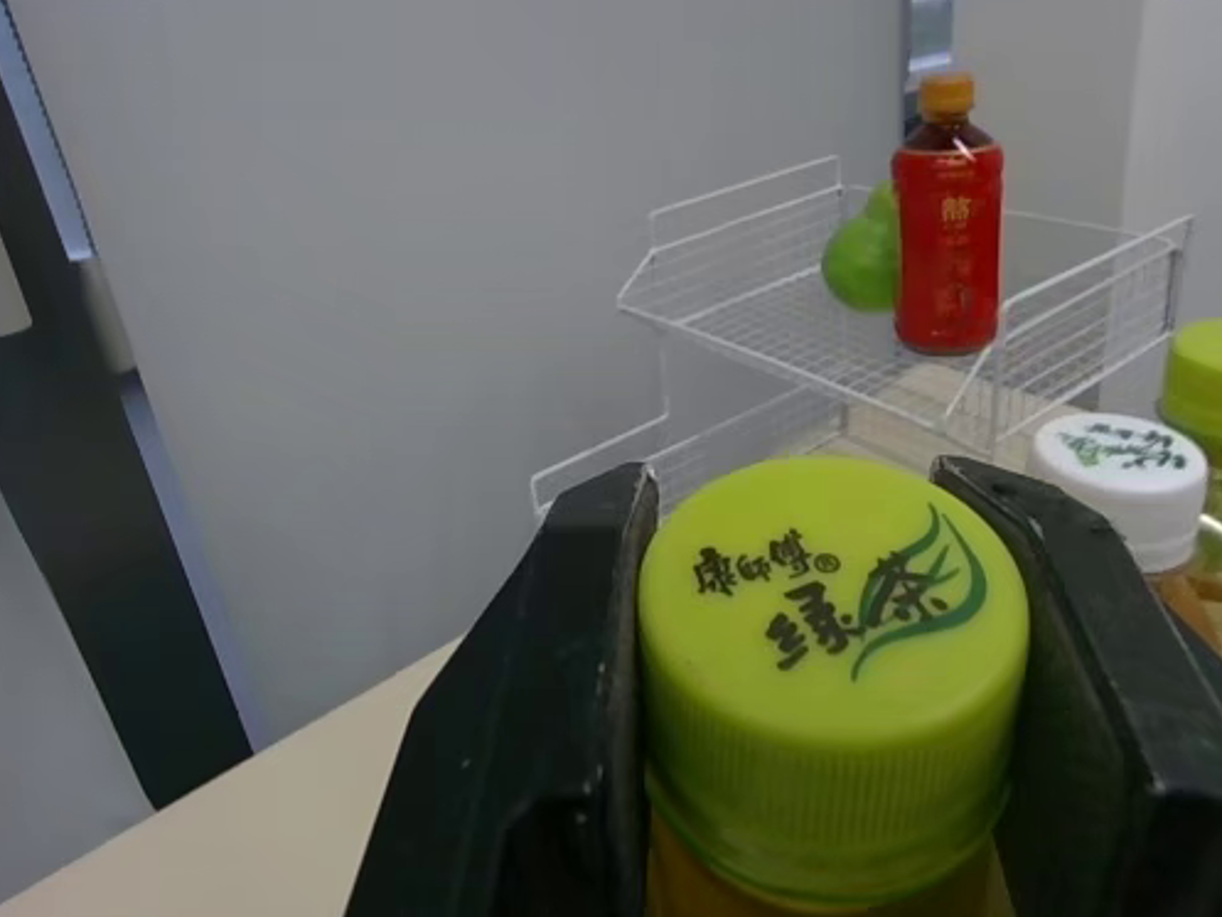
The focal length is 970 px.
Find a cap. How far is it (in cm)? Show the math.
Pixel: (834, 615)
Opposite edges: (833, 458), (833, 903)
Apparent size = 903 − 458 = 445 px
True size ≈ 3.6 cm
Distance = focal length × true size / apparent size = 970 × 3.6 / 445 = 7.8 cm
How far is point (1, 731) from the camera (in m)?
0.542
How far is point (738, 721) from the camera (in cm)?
6.6
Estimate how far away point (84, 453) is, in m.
0.528
